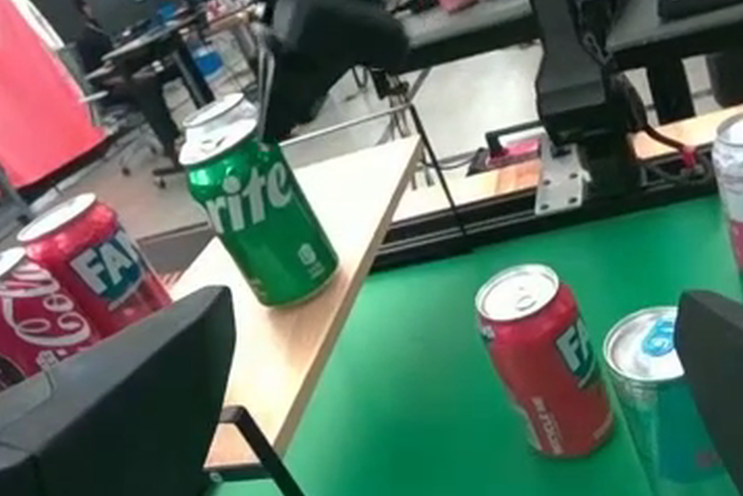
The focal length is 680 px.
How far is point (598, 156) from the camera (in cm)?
68.3
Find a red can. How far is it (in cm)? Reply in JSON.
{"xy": [536, 337], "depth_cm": 40.6}
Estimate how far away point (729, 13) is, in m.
0.88
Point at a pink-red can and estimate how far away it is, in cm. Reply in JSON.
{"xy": [13, 320], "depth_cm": 37.4}
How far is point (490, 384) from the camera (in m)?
0.55
